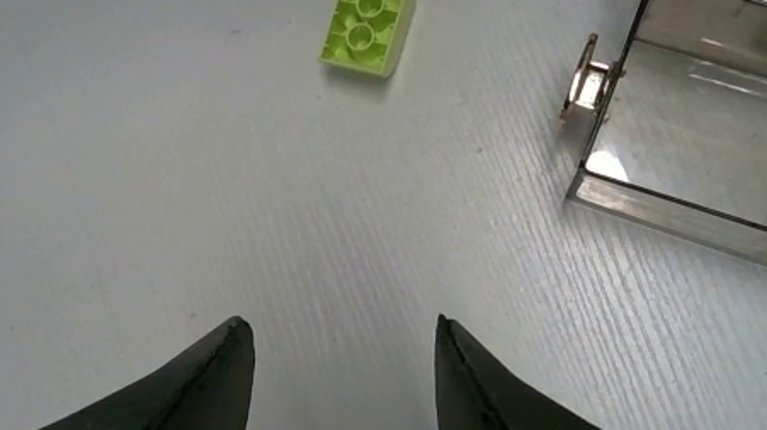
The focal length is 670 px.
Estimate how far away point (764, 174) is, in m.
0.283
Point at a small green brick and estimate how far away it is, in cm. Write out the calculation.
Pixel: (376, 4)
Edge pixels: (333, 10), (407, 31)
Size in the image = √((407 - 333)² + (31 - 10)²) = 77 px
Real size ≈ 3.6 cm
Depth = focal length × real size / size in the image = 670 × 3.6 / 77 = 31.3 cm
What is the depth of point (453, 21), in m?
0.318
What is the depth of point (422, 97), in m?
0.317
